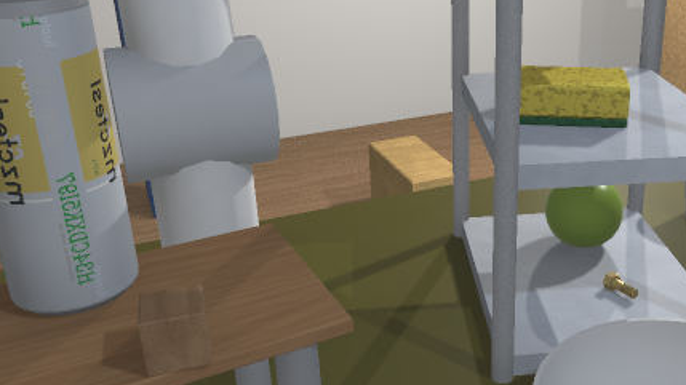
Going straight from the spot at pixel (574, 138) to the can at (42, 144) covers 0.326 m.
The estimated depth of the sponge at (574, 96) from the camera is 0.519 m.
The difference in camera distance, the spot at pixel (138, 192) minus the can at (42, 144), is 2.370 m.
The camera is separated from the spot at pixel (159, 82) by 0.510 m.
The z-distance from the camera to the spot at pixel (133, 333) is 0.345 m.
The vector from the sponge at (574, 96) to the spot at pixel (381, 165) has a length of 1.753 m.
